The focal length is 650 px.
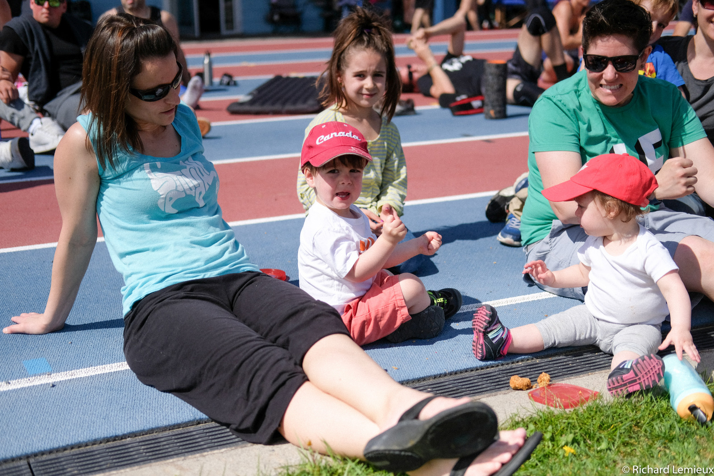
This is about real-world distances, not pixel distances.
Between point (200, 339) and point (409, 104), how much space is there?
7.92 m

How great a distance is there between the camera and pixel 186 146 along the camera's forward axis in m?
3.27

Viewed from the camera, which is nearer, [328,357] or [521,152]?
[328,357]

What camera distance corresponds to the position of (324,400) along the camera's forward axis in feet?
7.77

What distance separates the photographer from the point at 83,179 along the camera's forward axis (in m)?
2.99

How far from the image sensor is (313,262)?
10.6 feet

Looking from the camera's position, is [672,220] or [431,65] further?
[431,65]

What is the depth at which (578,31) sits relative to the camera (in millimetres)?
10977

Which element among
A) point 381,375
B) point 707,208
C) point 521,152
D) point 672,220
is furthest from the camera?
point 521,152

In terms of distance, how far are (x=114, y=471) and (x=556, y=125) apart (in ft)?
9.34

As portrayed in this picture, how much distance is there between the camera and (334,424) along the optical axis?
7.58 ft

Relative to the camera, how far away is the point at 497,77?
941 cm

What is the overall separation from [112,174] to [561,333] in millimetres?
2305

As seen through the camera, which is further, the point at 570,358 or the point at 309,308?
the point at 570,358

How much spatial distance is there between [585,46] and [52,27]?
19.8 feet

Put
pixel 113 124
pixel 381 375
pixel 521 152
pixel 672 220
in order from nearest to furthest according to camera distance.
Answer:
pixel 381 375
pixel 113 124
pixel 672 220
pixel 521 152

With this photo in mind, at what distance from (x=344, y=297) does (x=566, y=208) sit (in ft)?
4.38

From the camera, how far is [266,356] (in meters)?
2.50

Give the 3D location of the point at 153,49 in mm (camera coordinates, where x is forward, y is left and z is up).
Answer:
(2902, 907, 841)

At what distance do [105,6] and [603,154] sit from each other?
69.3 ft

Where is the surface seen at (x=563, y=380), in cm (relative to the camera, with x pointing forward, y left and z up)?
(309, -98, -68)

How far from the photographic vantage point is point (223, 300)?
2.98 meters

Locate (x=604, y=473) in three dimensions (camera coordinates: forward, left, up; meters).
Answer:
(2.37, -0.90, -0.86)
